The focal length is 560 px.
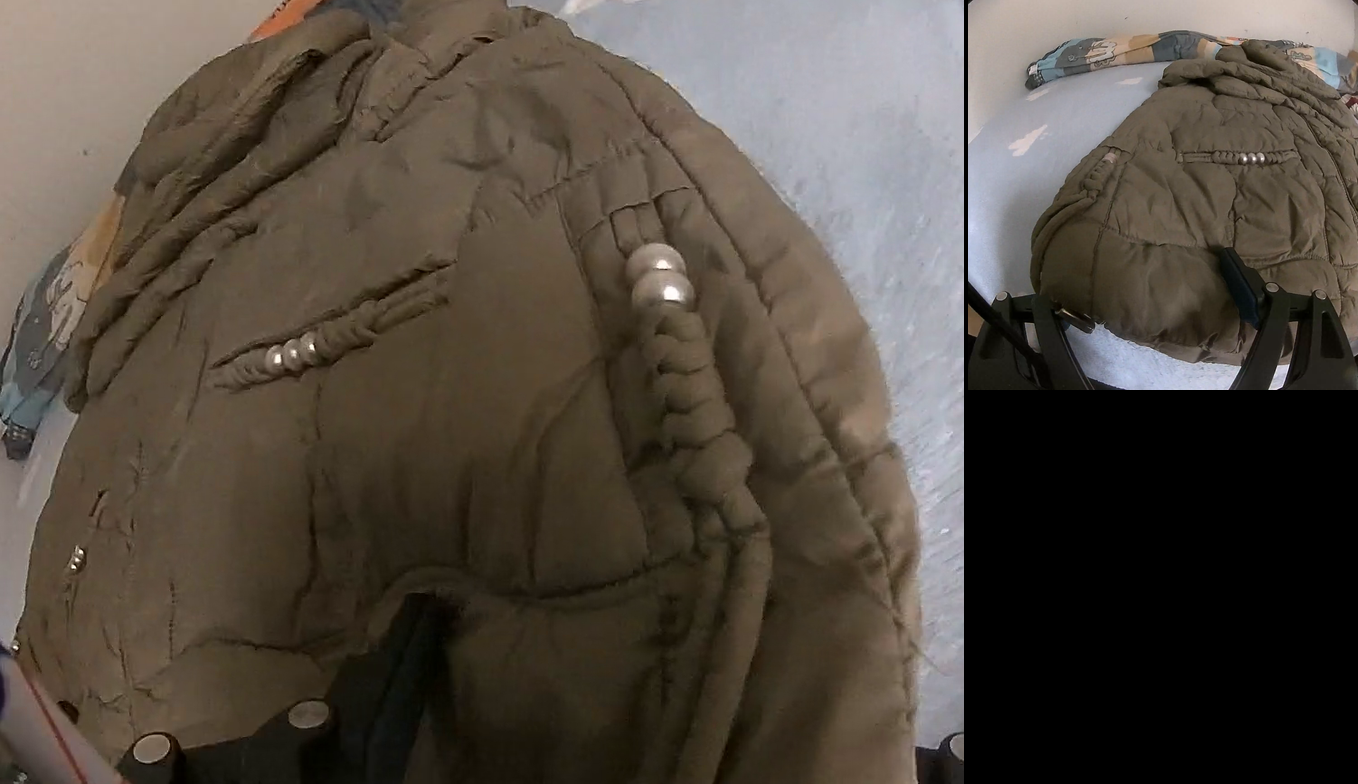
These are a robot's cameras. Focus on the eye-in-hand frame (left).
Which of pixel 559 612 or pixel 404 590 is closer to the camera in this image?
pixel 559 612

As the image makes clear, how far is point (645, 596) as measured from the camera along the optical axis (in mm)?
83

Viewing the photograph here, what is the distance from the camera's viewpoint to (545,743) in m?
0.084

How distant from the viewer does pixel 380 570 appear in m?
0.127

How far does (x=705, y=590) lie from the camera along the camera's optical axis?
75 mm

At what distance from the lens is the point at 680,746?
2.57 inches

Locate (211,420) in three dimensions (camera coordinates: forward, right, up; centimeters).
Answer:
(20.3, -10.8, -0.8)

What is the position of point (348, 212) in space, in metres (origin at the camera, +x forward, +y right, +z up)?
(0.215, -0.055, 0.074)

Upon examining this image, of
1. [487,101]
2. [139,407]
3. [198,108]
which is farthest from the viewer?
[198,108]

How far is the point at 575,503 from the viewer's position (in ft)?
0.314

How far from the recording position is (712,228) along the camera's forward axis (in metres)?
0.100

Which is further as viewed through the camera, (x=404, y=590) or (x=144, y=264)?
(x=144, y=264)

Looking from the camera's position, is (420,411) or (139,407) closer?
(420,411)

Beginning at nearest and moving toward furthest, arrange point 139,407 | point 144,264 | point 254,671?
1. point 254,671
2. point 139,407
3. point 144,264

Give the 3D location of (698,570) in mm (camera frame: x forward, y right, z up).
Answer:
(78, 33, -27)

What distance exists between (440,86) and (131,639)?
291 millimetres

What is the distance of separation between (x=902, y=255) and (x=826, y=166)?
4.2 cm

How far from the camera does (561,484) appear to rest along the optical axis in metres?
0.099

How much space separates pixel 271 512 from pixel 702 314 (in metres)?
0.129

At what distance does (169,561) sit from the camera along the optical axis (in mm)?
182

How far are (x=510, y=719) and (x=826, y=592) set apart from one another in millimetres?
61

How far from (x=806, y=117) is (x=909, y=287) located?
82mm
